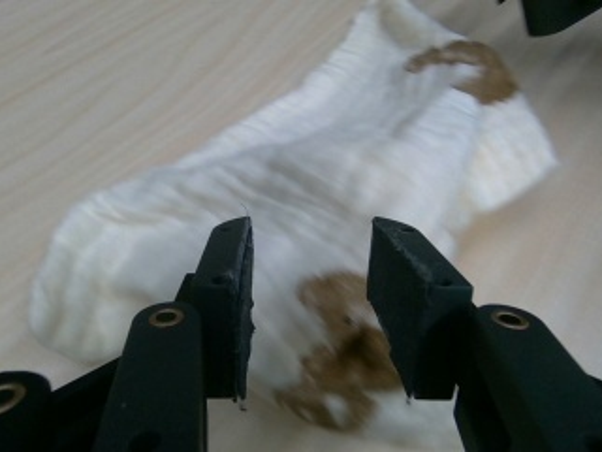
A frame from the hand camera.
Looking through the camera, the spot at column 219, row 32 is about 24.4 cm away.
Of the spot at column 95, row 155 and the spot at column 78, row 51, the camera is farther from the spot at column 78, row 51.
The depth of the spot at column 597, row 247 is 19.2 cm.
